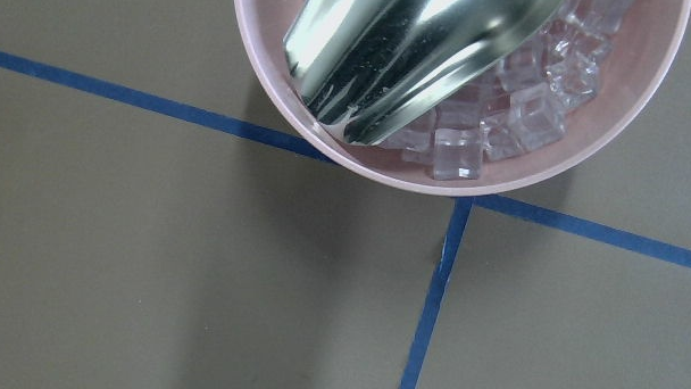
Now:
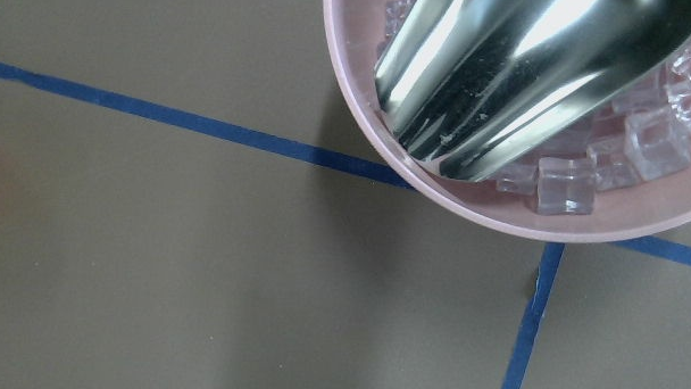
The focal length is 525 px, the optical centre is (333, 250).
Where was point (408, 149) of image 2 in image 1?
[317, 116]
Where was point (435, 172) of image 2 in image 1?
[343, 138]
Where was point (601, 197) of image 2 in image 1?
[492, 166]
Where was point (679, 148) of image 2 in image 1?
[554, 121]
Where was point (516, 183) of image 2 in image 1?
[417, 152]
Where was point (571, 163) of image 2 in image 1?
[463, 133]
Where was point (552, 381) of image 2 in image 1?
[457, 341]
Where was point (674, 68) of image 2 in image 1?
[555, 52]
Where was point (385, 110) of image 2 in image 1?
[295, 80]
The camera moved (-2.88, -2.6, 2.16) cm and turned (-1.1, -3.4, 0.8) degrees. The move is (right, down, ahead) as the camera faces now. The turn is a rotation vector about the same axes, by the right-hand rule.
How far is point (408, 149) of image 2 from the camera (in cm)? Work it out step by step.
In image 1: (317, 116)
Lens distortion: small
Without the rotation = (317, 116) rotated by (1.1, 3.4, -0.8) degrees = (346, 105)
Disparity in x = 346 − 408 = -62 px
Pixels from centre = 346 − 333 = 13 px
Depth = (focal length × move right − pixels from centre × move ahead) / disparity = (525 × (-2.88) − 13 × 2.16) / (-62) = (-1512 − 28.08) / (-62) = -1540.08 / (-62) = 24.8 cm
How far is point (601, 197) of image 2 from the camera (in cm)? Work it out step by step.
In image 1: (492, 166)
Lens distortion: small
Without the rotation = (492, 166) rotated by (1.1, 3.4, -0.8) degrees = (526, 151)
Disparity in x = 526 − 601 = -75 px
Pixels from centre = 526 − 333 = 193 px
Depth = (focal length × move right − pixels from centre × move ahead) / disparity = (525 × (-2.88) − 193 × 2.16) / (-75) = (-1512 − 416.88) / (-75) = -1928.88 / (-75) = 25.7 cm
